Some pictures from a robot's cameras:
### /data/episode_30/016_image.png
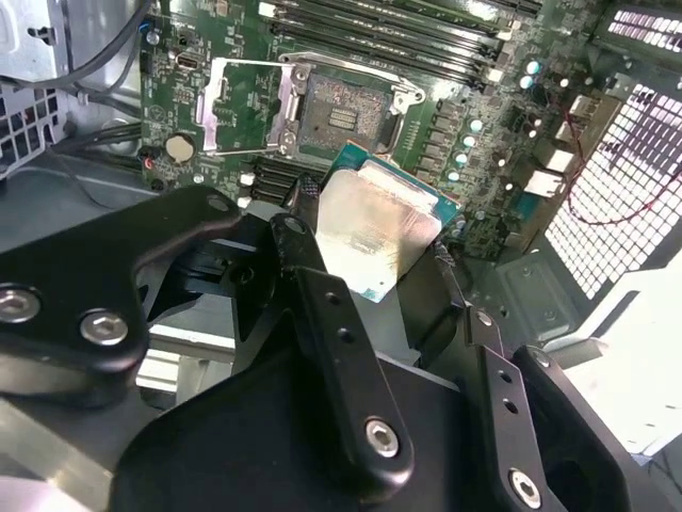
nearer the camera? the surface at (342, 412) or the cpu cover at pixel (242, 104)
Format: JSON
{"answer": "surface at (342, 412)"}

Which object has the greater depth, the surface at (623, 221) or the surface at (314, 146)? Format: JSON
{"answer": "surface at (314, 146)"}

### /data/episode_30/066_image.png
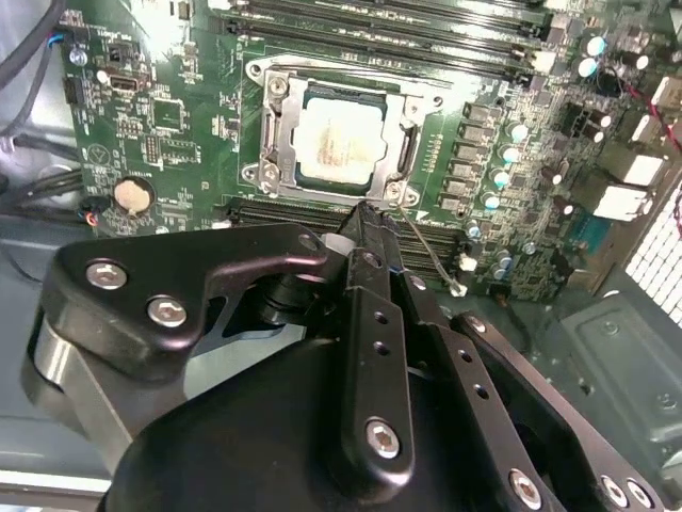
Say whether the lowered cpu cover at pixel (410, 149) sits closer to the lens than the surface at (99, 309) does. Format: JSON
{"answer": false}

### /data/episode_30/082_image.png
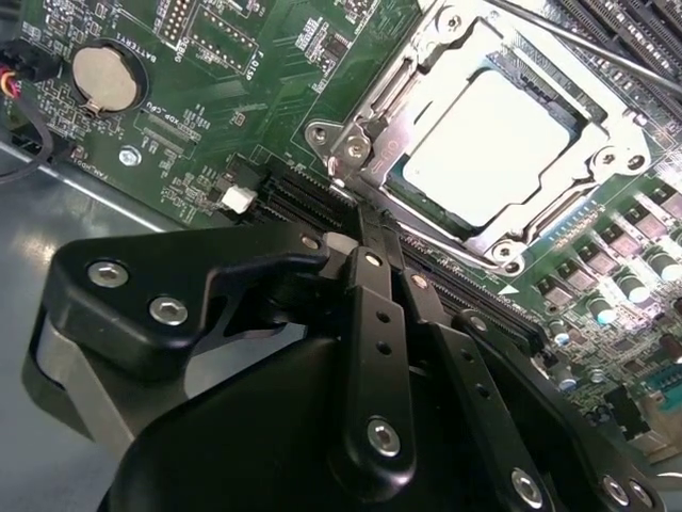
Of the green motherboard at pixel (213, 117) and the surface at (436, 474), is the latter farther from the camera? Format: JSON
{"answer": false}

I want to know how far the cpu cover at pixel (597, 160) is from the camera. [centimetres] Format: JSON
{"answer_cm": 13.8}

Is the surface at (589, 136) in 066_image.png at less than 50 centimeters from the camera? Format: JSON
{"answer": true}

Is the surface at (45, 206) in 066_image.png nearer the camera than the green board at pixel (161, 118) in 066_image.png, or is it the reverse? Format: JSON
{"answer": "green board at pixel (161, 118) in 066_image.png"}

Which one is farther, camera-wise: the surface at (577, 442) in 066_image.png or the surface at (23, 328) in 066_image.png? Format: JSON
{"answer": "surface at (23, 328) in 066_image.png"}

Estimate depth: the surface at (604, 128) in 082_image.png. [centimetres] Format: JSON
{"answer_cm": 13.6}

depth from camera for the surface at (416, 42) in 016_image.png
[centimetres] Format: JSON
{"answer_cm": 27.2}

